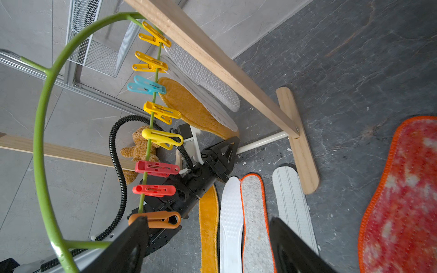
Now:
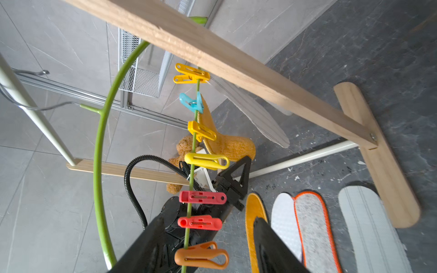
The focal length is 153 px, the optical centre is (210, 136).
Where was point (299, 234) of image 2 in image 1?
[242, 209]
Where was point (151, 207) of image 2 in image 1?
[97, 199]
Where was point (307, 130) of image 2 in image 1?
[255, 124]
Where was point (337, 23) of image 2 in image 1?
[283, 40]
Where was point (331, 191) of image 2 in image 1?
[268, 172]
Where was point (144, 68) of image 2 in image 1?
[100, 42]
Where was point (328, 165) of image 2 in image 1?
[267, 152]
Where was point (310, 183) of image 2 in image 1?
[253, 167]
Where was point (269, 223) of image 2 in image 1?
[220, 204]
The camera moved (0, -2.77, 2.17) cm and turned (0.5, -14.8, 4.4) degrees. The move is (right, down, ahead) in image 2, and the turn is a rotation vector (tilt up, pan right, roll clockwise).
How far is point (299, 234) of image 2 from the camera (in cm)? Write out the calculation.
In image 1: (242, 209)
Lens distortion: small, but non-square pixels can throw off triangulation
Depth by eye ≈ 30.2 cm
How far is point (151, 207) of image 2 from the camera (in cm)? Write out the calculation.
In image 1: (97, 199)
Lens distortion: small, but non-square pixels can throw off triangulation
Depth by eye ≈ 77.1 cm
